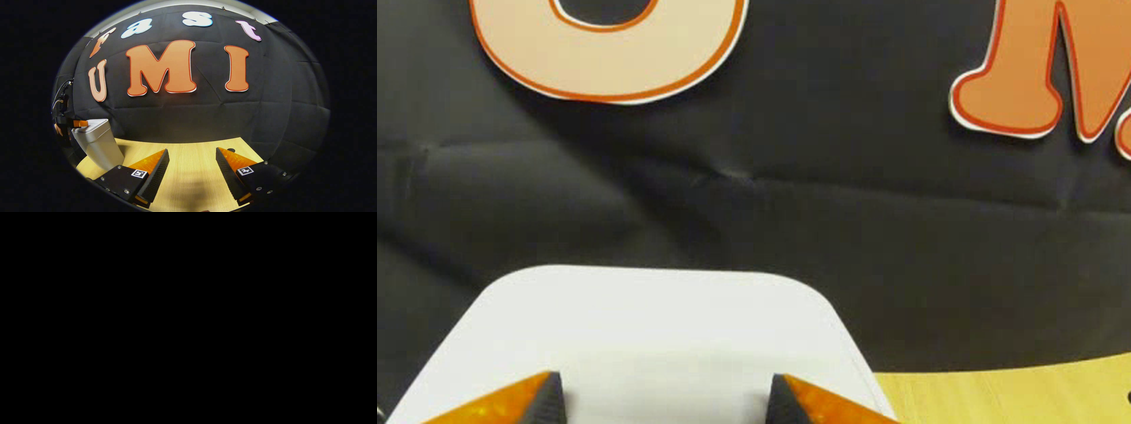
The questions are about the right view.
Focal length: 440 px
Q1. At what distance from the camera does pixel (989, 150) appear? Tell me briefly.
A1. The range from the camera to pixel (989, 150) is 35 centimetres.

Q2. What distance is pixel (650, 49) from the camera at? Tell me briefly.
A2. Pixel (650, 49) has a depth from the camera of 31 centimetres.

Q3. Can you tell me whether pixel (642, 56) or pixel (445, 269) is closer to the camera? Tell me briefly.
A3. Between pixel (642, 56) and pixel (445, 269), the one that comes first in depth is pixel (642, 56).

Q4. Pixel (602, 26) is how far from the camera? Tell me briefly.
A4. The estimated depth of pixel (602, 26) from the camera is 30 centimetres.

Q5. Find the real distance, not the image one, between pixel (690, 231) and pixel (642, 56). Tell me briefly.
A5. The vector from pixel (690, 231) to pixel (642, 56) has a length of 18 centimetres.

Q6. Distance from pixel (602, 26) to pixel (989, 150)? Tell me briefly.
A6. Pixel (989, 150) and pixel (602, 26) are 35 centimetres apart.

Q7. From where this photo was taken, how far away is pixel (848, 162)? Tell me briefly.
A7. Seen from the camera, pixel (848, 162) lies at a depth of 36 centimetres.

